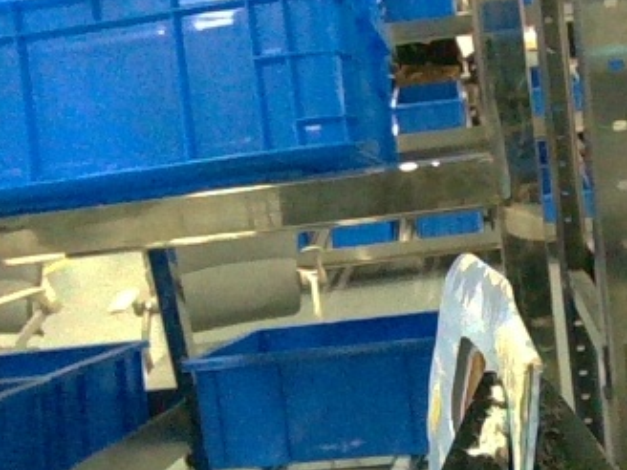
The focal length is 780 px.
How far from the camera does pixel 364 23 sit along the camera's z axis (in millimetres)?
698

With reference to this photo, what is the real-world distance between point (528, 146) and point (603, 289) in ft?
0.481

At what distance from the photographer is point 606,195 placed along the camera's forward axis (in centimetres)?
60.8

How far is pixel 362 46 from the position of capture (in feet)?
2.297

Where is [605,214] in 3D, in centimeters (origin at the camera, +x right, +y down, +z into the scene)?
(24.0, -1.7, 60.9)

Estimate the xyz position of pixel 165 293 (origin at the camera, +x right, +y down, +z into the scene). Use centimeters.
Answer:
(-25.9, 10.4, 145.2)

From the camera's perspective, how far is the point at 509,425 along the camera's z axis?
84 millimetres

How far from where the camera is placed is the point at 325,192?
61.9 centimetres

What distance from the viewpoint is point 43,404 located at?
1229 mm

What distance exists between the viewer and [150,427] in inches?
53.16

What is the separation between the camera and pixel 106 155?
0.666 metres

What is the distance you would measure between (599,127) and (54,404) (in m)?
0.968

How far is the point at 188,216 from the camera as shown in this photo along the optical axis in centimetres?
64.5

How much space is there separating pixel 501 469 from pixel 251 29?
593mm

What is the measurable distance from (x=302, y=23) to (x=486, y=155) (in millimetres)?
181

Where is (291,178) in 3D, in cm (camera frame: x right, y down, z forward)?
(-1.6, -4.9, 66.7)

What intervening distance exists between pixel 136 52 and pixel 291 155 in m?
0.151

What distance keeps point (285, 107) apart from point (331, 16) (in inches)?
3.25
